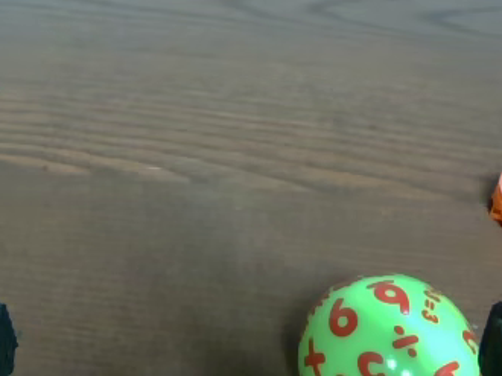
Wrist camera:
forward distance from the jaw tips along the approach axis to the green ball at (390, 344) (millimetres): 44
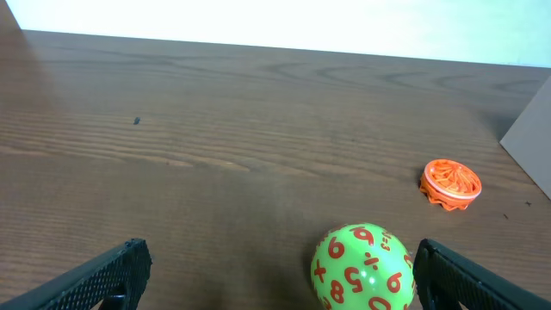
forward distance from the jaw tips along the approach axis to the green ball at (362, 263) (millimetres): 44
